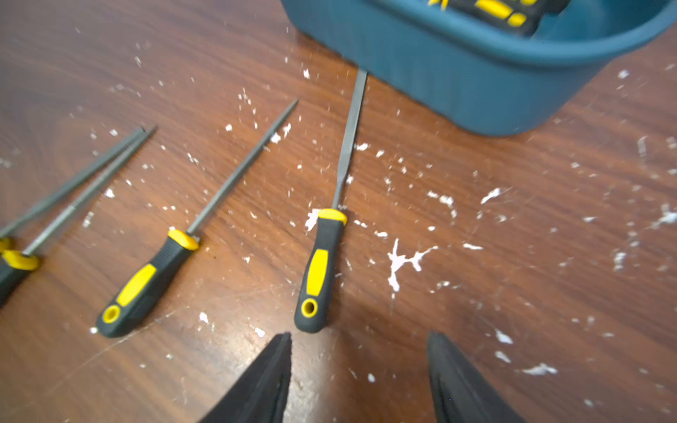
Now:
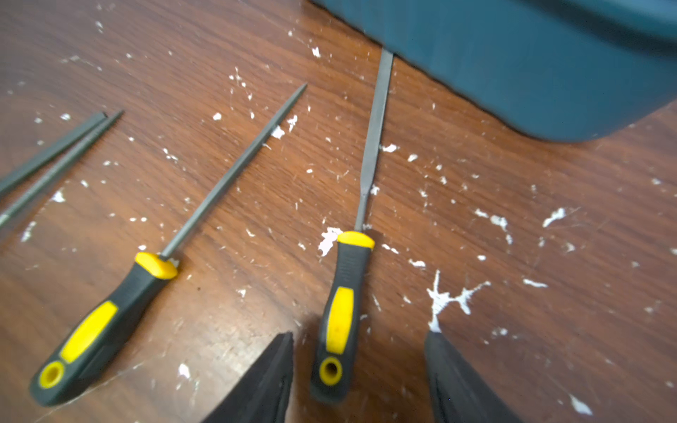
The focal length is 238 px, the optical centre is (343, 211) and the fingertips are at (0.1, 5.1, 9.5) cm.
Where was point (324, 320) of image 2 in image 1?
[305, 273]
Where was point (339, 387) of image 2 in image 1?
[315, 318]
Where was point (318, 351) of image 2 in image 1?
[300, 295]
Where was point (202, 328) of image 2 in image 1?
[217, 286]
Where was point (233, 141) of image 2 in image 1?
[241, 146]
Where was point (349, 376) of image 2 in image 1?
[323, 312]
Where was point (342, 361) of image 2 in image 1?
[318, 301]
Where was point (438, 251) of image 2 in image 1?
[397, 224]
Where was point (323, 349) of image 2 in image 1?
[304, 293]
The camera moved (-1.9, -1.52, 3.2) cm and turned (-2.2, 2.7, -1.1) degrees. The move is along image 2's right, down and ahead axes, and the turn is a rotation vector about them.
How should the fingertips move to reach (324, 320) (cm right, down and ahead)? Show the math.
In image 1: (305, 273)
Lens distortion: small
With the camera's turn undone = (305, 273) rotated by (2.2, -2.7, 1.1) degrees = (293, 263)
Shift in y = 263 - 320 = -57 px
Pixels from centre = 263 - 211 = 52 px
Depth = (focal length · move down - pixels from centre · move ahead) / shift = (238 · (-1.52) - 52 · 3.2) / (-57) = (-361.76 - 166.4) / (-57) = -528.16 / (-57) = 9.3 cm
Right of the camera ≈ -0.7 cm
Down from the camera ≈ 4.0 cm
Offset = (right, down, depth) - fingertips = (-0.7, 4.0, 9.3) - (0.1, 5.1, 9.5) = (-0.8, -1.1, -0.2) cm
Is that point where the fingertips would close? maybe
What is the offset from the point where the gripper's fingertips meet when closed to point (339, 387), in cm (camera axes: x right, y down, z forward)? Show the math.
In image 1: (315, 318)
Lens distortion: small
With the camera's turn undone = (315, 318) rotated by (2.2, -2.7, 1.1) degrees = (302, 307)
Shift in y = 307 - 387 = -80 px
Pixels from centre = 307 - 211 = 96 px
Depth = (focal length · move down - pixels from centre · move ahead) / shift = (238 · (-1.52) - 96 · 3.2) / (-80) = (-361.76 - 307.2) / (-80) = -668.96 / (-80) = 8.4 cm
Right of the camera ≈ -0.1 cm
Down from the camera ≈ 5.8 cm
Offset = (right, down, depth) - fingertips = (-0.1, 5.8, 8.4) - (0.1, 5.1, 9.5) = (-0.2, 0.7, -1.1) cm
Is that point where the fingertips would close? yes
